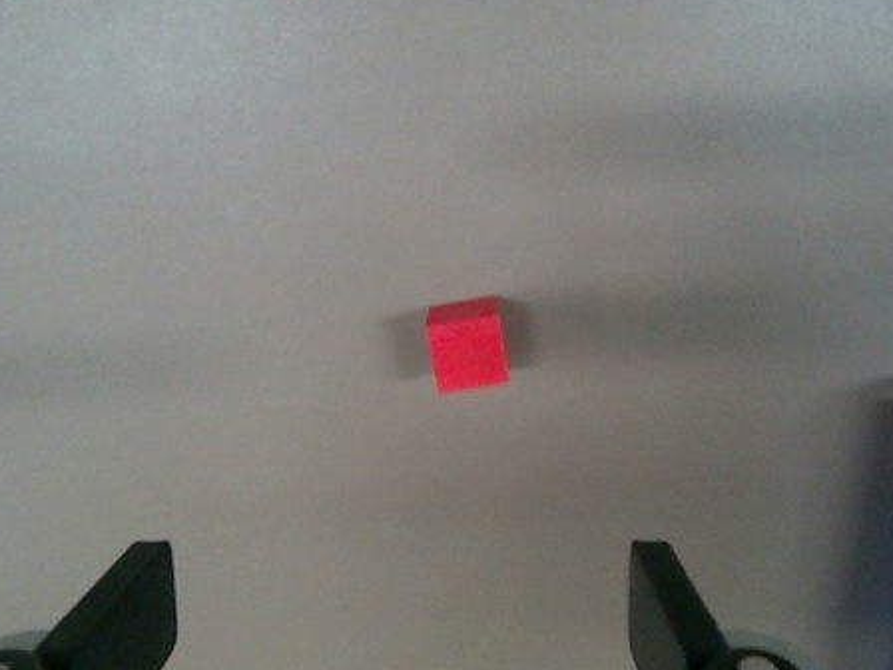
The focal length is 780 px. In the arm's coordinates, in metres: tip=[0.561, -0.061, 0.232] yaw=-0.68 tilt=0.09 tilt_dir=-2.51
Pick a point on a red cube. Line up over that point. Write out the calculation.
Red cube: at (469, 347)
Spot straight below the gripper: (440, 355)
Error right in the image ≈ 0.013 m
Error up in the image ≈ 0.004 m
Image right, in the arm's axes = (cos(yaw), sin(yaw)) = (cos(-0.68), sin(-0.68)) = (0.778, -0.629)
Image up, in the arm's axes = (-sin(yaw), cos(yaw)) = (0.629, 0.778)
Move = error right × image right + error up × image up = 0.013 × (0.778, -0.629) + 0.004 × (0.629, 0.778) = (0.013, -0.005) m
New position = tip + move = (0.561, -0.061) + (0.013, -0.005) = (0.574, -0.066) m
Length of the move = √(0.013² + (-0.005)²) = 0.014 m
Lined up before the move (within 0.02 m)? 0.014 < 0.02, so yes
